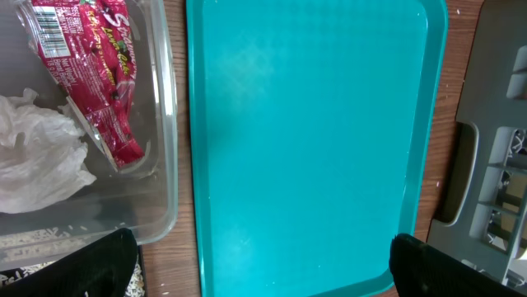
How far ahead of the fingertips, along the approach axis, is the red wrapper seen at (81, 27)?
About 14.7 centimetres, forward only.
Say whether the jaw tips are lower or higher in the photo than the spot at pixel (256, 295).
In the photo, the jaw tips appear higher than the spot at pixel (256, 295).
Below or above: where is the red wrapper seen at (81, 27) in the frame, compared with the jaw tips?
The red wrapper seen at (81, 27) appears above the jaw tips in the frame.
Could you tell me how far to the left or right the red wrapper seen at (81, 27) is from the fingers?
Estimate: 13.7 centimetres to the left.
